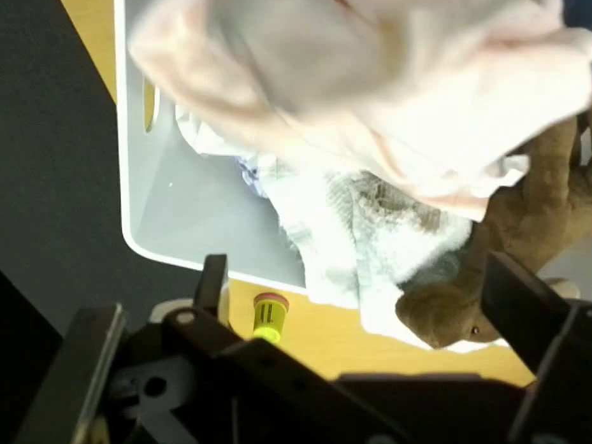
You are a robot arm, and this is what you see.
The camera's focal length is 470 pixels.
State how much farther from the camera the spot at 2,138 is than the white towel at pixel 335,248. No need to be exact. 43 inches
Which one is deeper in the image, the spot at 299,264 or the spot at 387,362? The spot at 387,362
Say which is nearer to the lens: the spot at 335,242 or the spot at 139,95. The spot at 139,95
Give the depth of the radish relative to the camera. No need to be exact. This photo doesn't show any radish.
